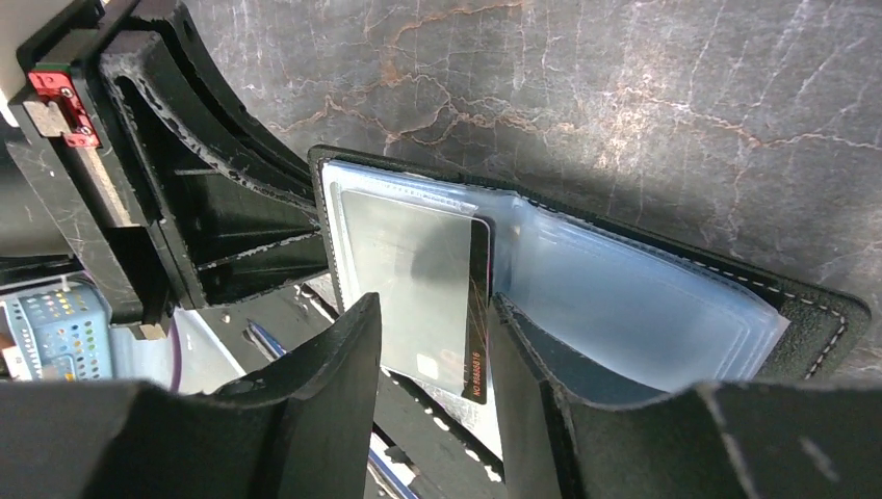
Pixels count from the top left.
Query: Is the card holder located at (828, 316) to the gripper's left or to its right?
Result: right
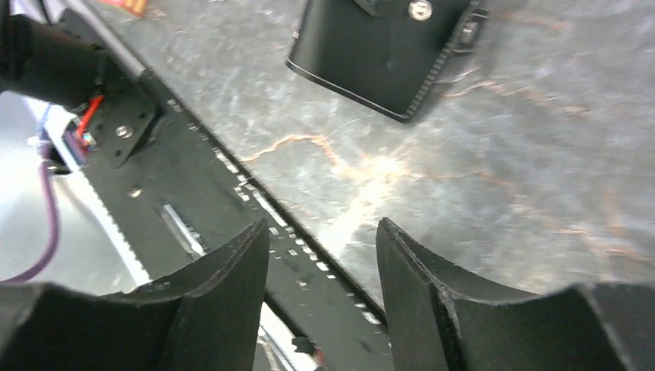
Query: Is the black card holder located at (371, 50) to the gripper's left or to its right?
Result: right
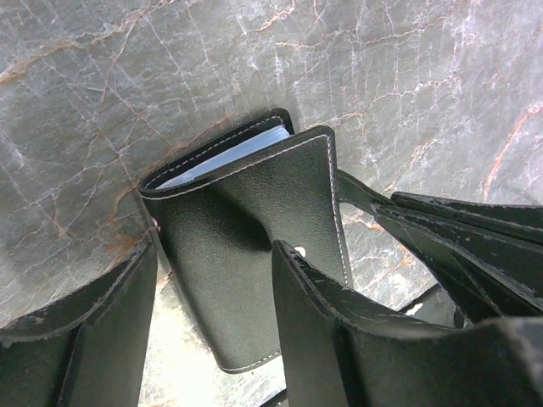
Query: Is the black card holder located at (265, 199) to the gripper's left or to its right?
Result: right
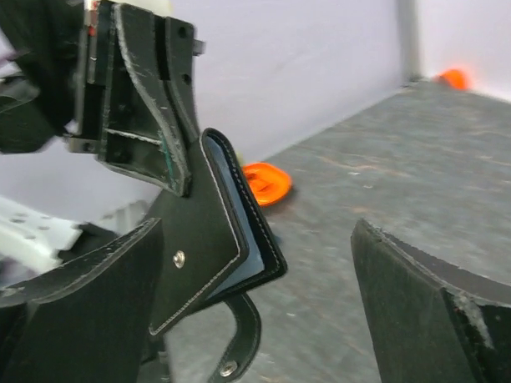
Query: Is the card holder located at (225, 258) to the gripper's left or to its right?
Result: left
